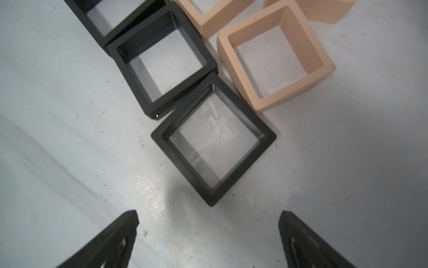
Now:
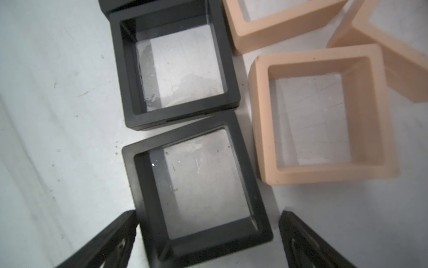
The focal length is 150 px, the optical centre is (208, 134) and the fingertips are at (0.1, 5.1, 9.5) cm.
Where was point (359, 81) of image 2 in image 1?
[290, 23]
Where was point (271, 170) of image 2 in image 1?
[255, 100]
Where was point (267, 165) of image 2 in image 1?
[251, 98]
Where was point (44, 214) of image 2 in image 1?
[101, 215]
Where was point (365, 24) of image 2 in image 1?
out of view
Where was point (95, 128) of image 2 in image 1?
[120, 134]
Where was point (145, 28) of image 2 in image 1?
[134, 47]
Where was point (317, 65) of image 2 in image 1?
[260, 24]
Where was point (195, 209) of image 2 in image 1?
[217, 158]
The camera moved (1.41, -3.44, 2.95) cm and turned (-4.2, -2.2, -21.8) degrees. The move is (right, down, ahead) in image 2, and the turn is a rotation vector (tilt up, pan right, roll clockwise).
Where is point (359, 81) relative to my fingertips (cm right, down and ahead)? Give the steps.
Match in image 1: (290, 23)
Lens distortion: small, but non-square pixels can throw off triangulation
Depth by eye ≈ 9.0 cm
Right of the camera ≈ 9.1 cm
Down from the camera ≈ -2.9 cm
From the fingertips = (right, down, depth) - fingertips = (9.1, -2.9, 9.0) - (0.1, 5.1, 9.5) = (9.0, -8.0, -0.5) cm
If I closed now, would that point be between the fingertips? no
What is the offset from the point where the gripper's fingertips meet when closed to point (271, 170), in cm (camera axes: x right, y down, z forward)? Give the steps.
Match in image 1: (255, 100)
Lens distortion: small, but non-square pixels can throw off triangulation
Depth by eye ≈ 8.4 cm
Right of the camera = (x - centre x) · depth / focal length = (271 - 208) · 8.4 / 150 = 3.5 cm
Down from the camera = (y - centre y) · depth / focal length = (170 - 134) · 8.4 / 150 = 2.0 cm
From the fingertips = (right, down, depth) - fingertips = (3.5, 2.0, 8.4) - (0.1, 5.1, 9.5) = (3.4, -3.1, -1.1) cm
If I closed now, would that point be between the fingertips? no
